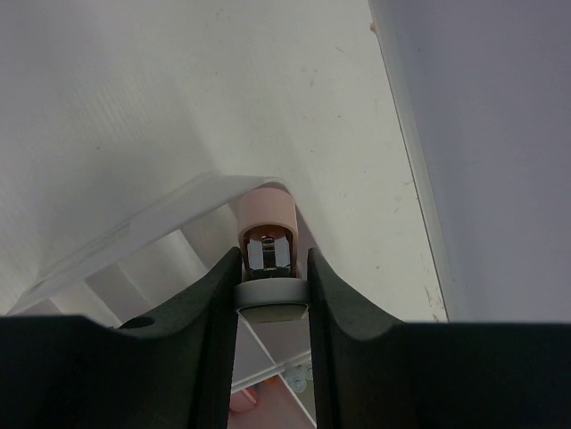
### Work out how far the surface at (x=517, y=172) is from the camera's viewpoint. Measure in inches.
Estimated at 11.9 in.

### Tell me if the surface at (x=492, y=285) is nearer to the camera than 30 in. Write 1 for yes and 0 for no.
1

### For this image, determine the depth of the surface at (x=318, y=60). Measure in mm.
The camera is 300 mm from the surface at (x=318, y=60).

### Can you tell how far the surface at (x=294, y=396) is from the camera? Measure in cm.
Around 19.8 cm.

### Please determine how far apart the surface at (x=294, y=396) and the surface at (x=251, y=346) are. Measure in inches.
1.6 in

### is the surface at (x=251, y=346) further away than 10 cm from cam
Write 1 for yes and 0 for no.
1

